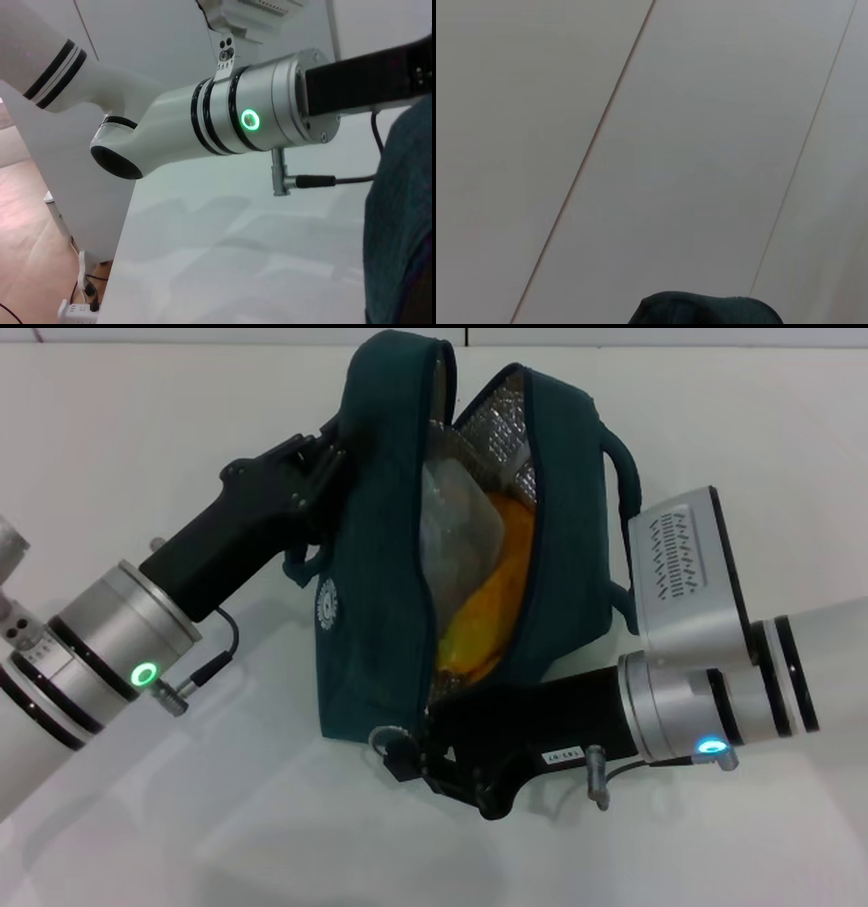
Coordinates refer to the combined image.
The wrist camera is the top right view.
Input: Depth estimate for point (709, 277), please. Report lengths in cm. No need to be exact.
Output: ~58 cm.
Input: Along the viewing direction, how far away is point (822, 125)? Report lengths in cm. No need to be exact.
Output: ~71 cm.
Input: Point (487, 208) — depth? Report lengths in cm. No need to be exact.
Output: ~35 cm.
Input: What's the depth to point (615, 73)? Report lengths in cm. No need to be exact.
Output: ~42 cm.
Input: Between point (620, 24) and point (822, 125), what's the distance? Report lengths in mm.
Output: ~454 mm.
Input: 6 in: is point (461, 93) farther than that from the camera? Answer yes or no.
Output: Yes.
